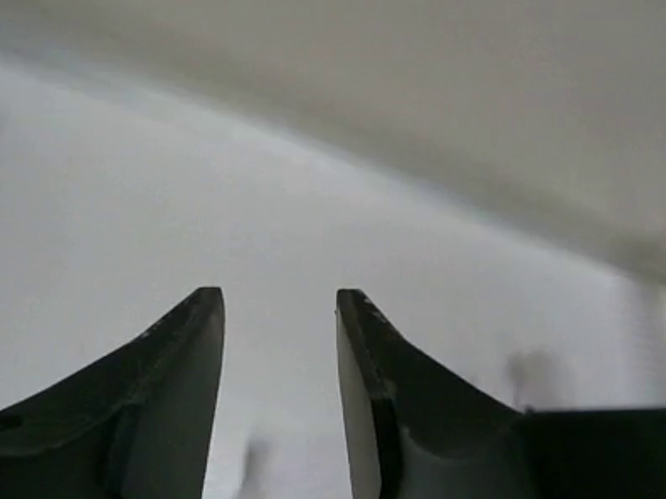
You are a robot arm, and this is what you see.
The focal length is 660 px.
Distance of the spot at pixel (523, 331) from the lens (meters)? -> 0.544
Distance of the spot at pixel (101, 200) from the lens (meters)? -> 0.383
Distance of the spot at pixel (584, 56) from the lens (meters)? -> 0.446
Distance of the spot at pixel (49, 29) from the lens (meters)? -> 0.409
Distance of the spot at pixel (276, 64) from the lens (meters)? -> 0.470
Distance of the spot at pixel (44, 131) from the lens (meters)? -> 0.379
